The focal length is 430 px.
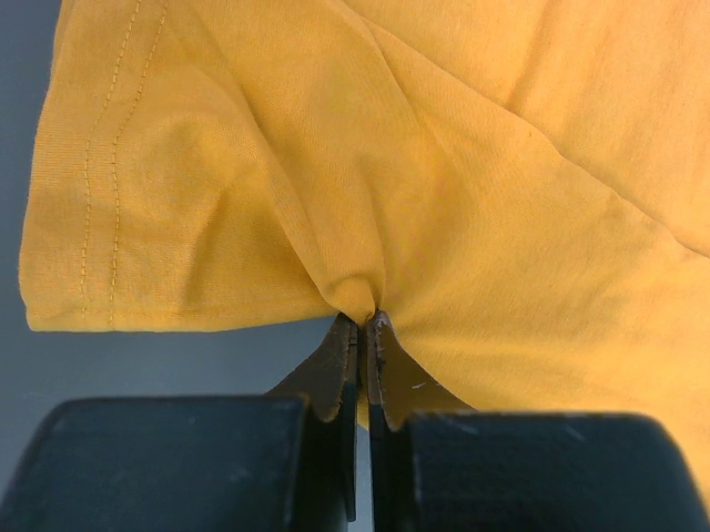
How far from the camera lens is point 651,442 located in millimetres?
32

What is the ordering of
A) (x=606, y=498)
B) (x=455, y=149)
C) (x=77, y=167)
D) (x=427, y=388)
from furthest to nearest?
(x=455, y=149) → (x=77, y=167) → (x=427, y=388) → (x=606, y=498)

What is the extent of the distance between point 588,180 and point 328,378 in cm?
11.6

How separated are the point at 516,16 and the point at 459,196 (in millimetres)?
60

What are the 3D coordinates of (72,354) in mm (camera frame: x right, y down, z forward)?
(-98, 30, 147)

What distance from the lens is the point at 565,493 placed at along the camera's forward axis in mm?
30

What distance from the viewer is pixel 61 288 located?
0.124 meters

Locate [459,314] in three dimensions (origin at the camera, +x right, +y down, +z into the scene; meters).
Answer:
(0.034, 0.016, 0.148)

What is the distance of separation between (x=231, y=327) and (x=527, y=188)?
10.8 centimetres

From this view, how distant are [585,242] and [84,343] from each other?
0.577 feet

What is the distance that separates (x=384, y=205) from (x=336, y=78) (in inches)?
1.62

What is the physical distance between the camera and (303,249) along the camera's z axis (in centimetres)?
13.1

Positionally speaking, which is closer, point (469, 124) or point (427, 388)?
point (427, 388)

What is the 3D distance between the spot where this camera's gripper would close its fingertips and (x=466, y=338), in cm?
3.6

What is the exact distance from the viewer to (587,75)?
14.4 cm

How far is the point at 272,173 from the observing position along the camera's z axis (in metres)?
0.128

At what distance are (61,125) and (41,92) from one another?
2.4cm

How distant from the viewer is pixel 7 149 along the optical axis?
13.4cm

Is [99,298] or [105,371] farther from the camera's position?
[105,371]

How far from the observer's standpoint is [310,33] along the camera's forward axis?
125mm

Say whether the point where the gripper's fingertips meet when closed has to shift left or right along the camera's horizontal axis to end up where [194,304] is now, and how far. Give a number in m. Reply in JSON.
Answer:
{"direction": "left", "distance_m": 0.052}

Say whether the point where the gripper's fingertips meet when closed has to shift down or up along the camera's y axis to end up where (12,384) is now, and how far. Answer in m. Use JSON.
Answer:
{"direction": "down", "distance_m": 0.021}

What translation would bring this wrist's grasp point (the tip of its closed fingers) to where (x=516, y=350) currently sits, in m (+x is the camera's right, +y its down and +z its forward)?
(0.055, 0.011, 0.006)

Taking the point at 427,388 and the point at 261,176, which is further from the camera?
the point at 261,176

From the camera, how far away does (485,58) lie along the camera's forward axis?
0.138m

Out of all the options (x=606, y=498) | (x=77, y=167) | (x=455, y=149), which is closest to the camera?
(x=606, y=498)

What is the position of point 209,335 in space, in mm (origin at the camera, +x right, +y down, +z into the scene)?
(-53, 24, 150)
